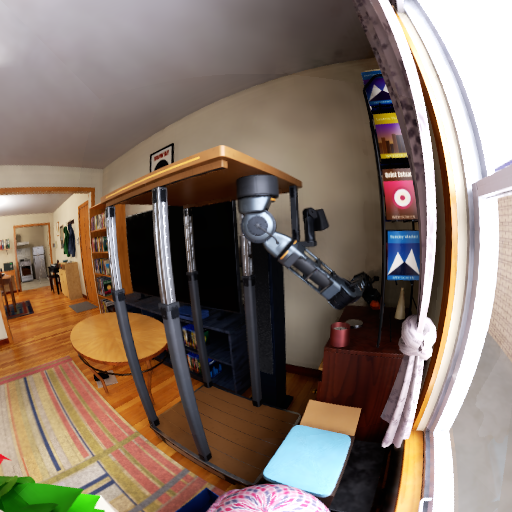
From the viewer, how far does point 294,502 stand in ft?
0.988

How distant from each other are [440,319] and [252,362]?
0.973 m

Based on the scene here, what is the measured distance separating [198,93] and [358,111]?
53.99 inches

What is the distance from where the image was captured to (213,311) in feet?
5.881

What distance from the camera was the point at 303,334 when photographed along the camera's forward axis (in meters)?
1.725

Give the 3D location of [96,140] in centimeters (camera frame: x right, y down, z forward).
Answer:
(-196.4, -142.2, 214.0)

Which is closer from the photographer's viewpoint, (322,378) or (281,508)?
(281,508)

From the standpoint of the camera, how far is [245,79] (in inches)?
60.92

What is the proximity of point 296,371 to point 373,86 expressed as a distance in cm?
199.3

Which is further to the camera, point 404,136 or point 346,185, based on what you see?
point 346,185

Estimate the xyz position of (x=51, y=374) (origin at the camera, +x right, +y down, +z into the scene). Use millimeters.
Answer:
(-2029, 1175, 1448)

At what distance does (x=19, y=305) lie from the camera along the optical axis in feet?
11.181

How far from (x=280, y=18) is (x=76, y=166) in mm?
3560

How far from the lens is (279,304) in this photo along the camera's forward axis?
130.6 centimetres

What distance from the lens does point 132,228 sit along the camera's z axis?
2.128 metres

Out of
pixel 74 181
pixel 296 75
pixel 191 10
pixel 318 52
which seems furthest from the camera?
pixel 74 181

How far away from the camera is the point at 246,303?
1173mm

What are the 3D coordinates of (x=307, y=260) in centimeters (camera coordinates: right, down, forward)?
(17.5, 1.5, 77.7)

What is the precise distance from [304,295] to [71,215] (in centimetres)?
578.0

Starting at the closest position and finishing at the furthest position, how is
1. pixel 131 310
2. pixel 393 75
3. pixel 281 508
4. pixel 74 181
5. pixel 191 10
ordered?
pixel 281 508, pixel 393 75, pixel 191 10, pixel 131 310, pixel 74 181

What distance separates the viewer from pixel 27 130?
130.9 cm

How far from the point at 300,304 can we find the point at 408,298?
79.8cm

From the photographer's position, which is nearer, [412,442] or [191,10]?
[412,442]
